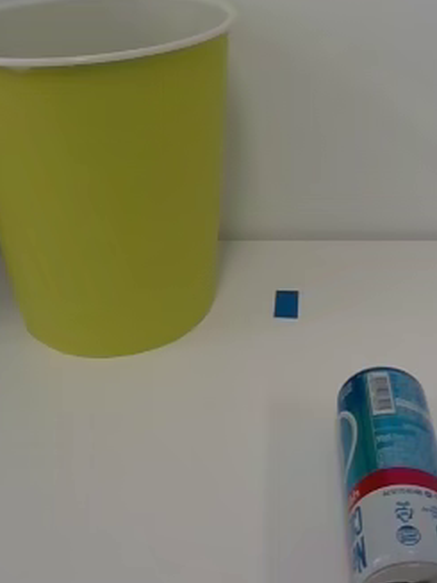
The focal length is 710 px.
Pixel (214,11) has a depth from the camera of 19.2 inches.
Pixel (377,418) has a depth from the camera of 15.4 inches.
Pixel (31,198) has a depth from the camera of 17.3 inches.
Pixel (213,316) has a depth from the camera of 21.9 inches.
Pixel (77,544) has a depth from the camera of 15.4 inches.
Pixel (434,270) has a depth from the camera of 23.7 inches.
